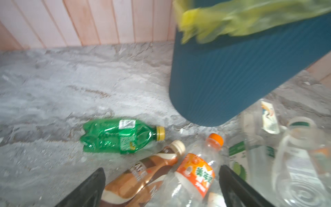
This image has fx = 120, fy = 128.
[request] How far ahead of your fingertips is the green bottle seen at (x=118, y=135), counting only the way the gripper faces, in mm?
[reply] 119
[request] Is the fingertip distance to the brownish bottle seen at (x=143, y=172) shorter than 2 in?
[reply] No.
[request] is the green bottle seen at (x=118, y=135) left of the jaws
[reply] Yes.
